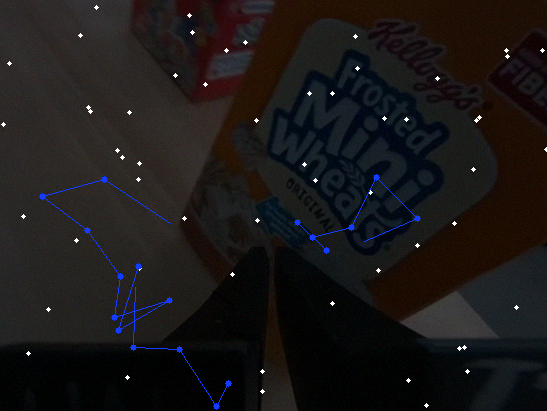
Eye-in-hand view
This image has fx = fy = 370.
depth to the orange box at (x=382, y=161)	7.9 cm
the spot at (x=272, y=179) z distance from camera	10.3 cm
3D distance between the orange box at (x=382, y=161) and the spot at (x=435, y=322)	12.3 cm
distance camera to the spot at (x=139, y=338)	12.0 cm
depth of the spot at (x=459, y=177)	7.1 cm
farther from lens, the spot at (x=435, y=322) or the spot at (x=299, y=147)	the spot at (x=435, y=322)
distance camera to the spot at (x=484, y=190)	7.0 cm
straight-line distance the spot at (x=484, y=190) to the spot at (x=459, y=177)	0.5 cm
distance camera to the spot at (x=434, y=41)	6.5 cm
